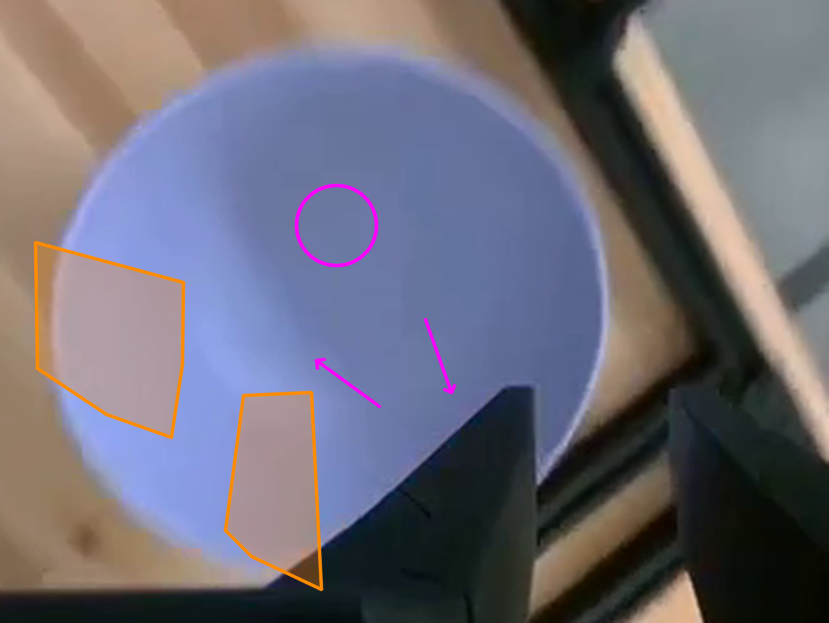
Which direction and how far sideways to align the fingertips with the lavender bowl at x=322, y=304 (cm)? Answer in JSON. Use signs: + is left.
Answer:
{"left_cm": 8.4}
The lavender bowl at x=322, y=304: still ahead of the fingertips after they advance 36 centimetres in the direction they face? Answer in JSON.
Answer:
{"result": false}
